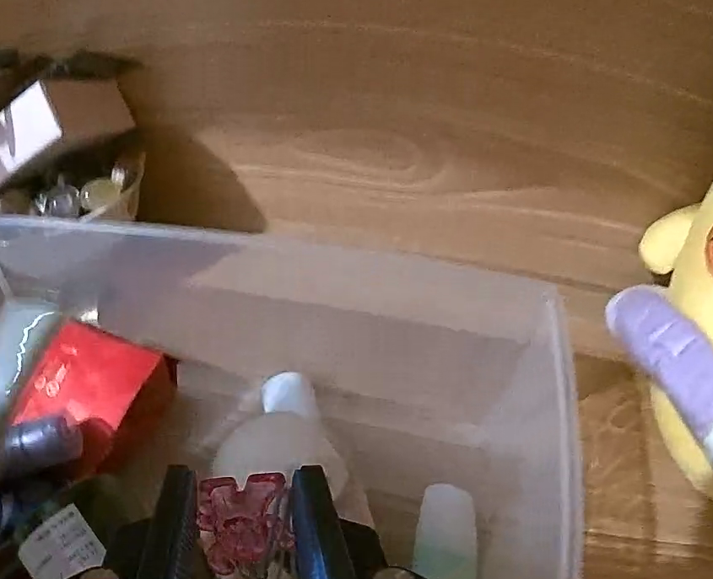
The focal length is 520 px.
Input: Now determine: the pink-patterned packet at (243,520) or point (445,330), which is farther from the camera?
A) point (445,330) B) the pink-patterned packet at (243,520)
Output: A) point (445,330)
Input: Give the depth of point (469,485) relative to the camera.
A) 9.7 centimeters B) 38.9 centimeters C) 19.4 centimeters
Output: C) 19.4 centimeters
Input: So how far away from us is point (514,572) in this picture?
A) 28.6 centimeters B) 19.3 centimeters C) 13.0 centimeters D) 8.7 centimeters
Output: C) 13.0 centimeters
Input: For this image, is point (160,572) less than 10 centimeters away from the camera?
A) No B) Yes
Output: B) Yes
Input: how far is it the pink-patterned packet at (243,520) to point (514,572)
A) 3.7 centimeters B) 8.0 centimeters C) 1.7 centimeters D) 0.8 centimeters
Output: B) 8.0 centimeters
Input: Need depth of point (431,467) from the camera.
A) 20.0 centimeters B) 32.7 centimeters
Output: A) 20.0 centimeters
Input: Point (349,570) or point (34,13): which one is farther away from the camera?
A) point (34,13) B) point (349,570)
Output: A) point (34,13)
Input: How far are point (34,13) and point (469,485) from each other?
A) 159.9 centimeters B) 74.9 centimeters C) 35.1 centimeters D) 16.4 centimeters
Output: C) 35.1 centimeters
